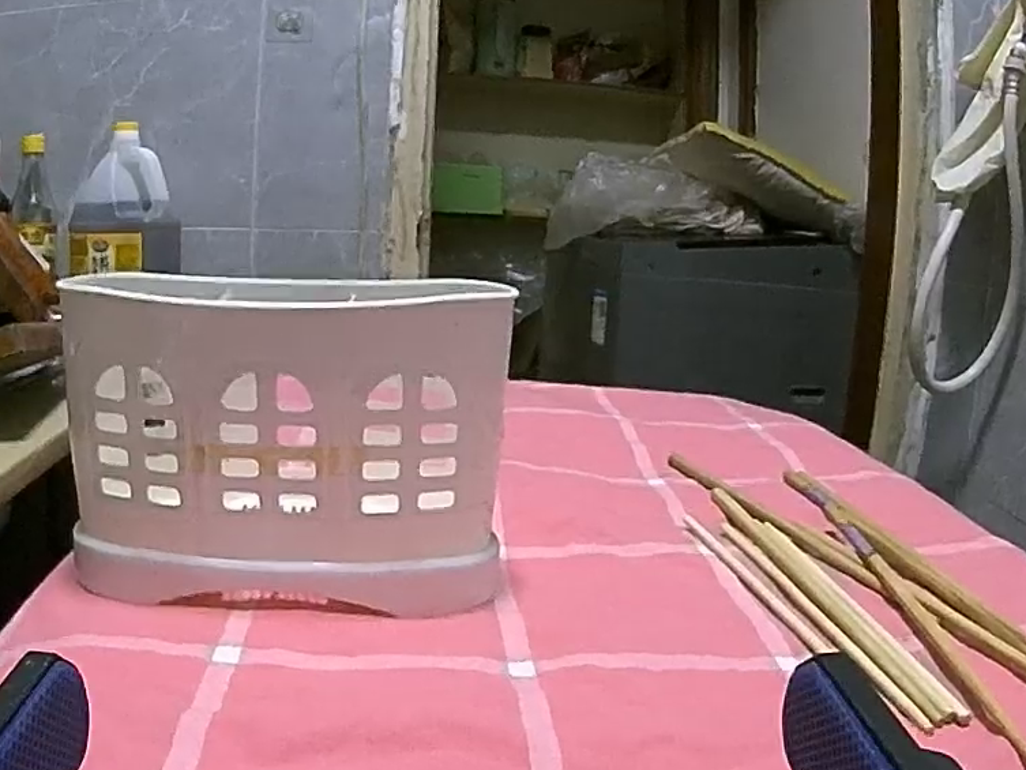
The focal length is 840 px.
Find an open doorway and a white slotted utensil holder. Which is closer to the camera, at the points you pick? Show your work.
Open doorway: at (639, 48), depth: about 213.2 cm
White slotted utensil holder: at (285, 439), depth: about 31.1 cm
Comparison: 31.1 < 213.2
Answer: white slotted utensil holder
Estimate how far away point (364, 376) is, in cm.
30.6
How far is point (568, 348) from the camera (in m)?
1.638
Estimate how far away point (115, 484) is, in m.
0.322
